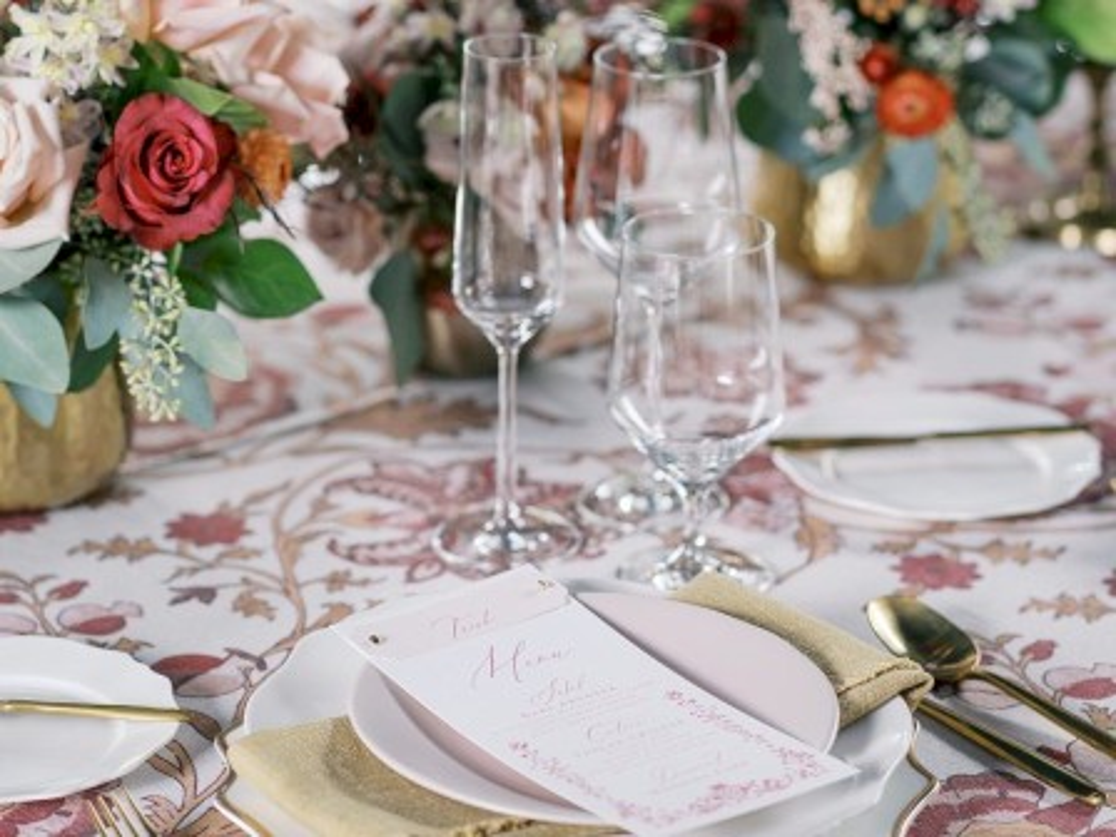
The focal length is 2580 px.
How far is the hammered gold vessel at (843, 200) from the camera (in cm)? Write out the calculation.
Opposite edges: (744, 194), (957, 194)
Real size across the line of sight ≈ 13.2 cm
Size in the image = 957 - 744 = 213 px
Distance from the camera = focal length * real size / size in the image = 2580 * 13.2 / 213 = 159.9 cm
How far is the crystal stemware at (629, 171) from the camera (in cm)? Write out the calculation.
Opposite edges: (657, 33), (657, 517)
Real size across the line of sight ≈ 24.5 cm
Size in the image = 517 - 33 = 484 px
Distance from the camera = focal length * real size / size in the image = 2580 * 24.5 / 484 = 130.6 cm
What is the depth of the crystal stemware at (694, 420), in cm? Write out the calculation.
Opposite edges: (694, 208), (694, 577)
Real size across the line of sight ≈ 16.2 cm
Size in the image = 577 - 208 = 369 px
Distance from the camera = focal length * real size / size in the image = 2580 * 16.2 / 369 = 113.3 cm
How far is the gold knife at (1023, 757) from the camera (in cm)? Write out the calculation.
Opposite edges: (918, 703), (1105, 802)
Real size across the line of sight ≈ 8.5 cm
Size in the image = sqrt((1105 - 918)^2 + (802 - 703)^2) = 212 px
Distance from the camera = focal length * real size / size in the image = 2580 * 8.5 / 212 = 103.4 cm
